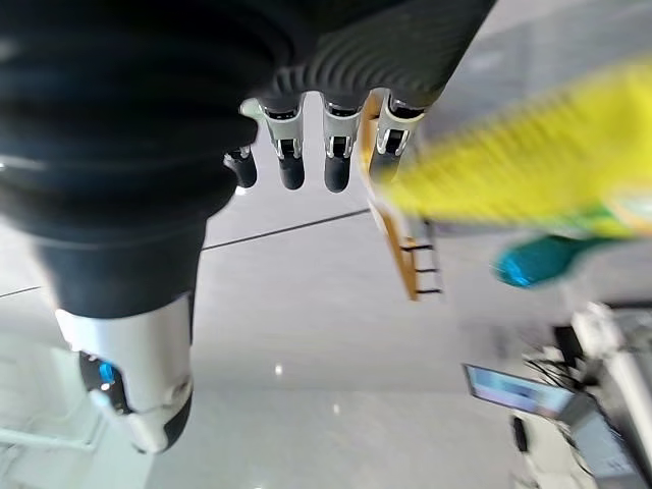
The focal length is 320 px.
- Need depth of the surface at 173,175 from the camera. Use centimetres.
- approx. 5.6 cm
- What's the depth of the surface at 139,296 in this frame? Use centimetres.
- approx. 6.8 cm
- For this image, determine the depth of the surface at 326,452. Use centimetres.
- approx. 134.3 cm
